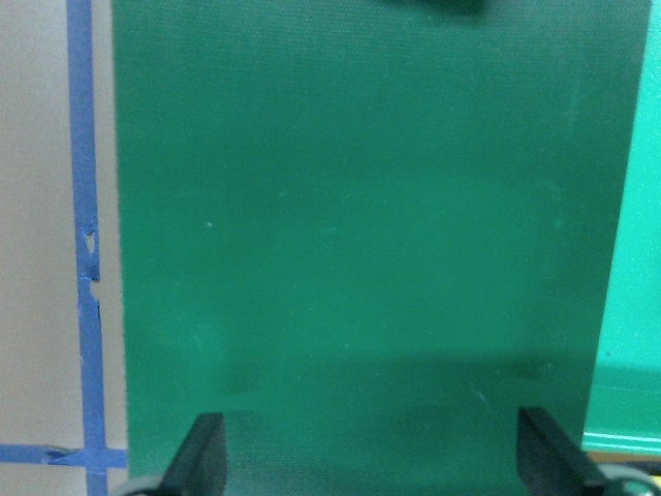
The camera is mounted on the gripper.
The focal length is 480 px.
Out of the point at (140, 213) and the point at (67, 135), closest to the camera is the point at (140, 213).
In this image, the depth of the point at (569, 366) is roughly 0.155 m.
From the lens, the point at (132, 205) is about 0.140 m away.
